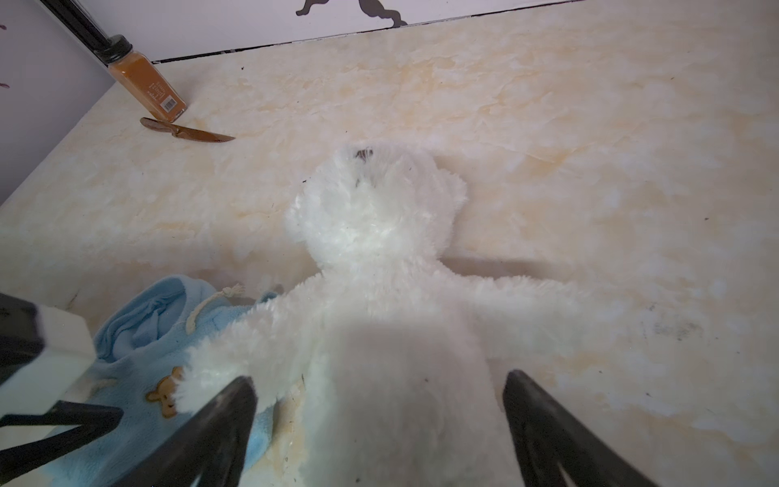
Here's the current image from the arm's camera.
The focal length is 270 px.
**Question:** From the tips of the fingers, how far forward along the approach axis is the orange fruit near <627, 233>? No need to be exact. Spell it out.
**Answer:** not found

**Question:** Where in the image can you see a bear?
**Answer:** <381, 325>

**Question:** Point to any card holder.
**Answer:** no card holder in this image

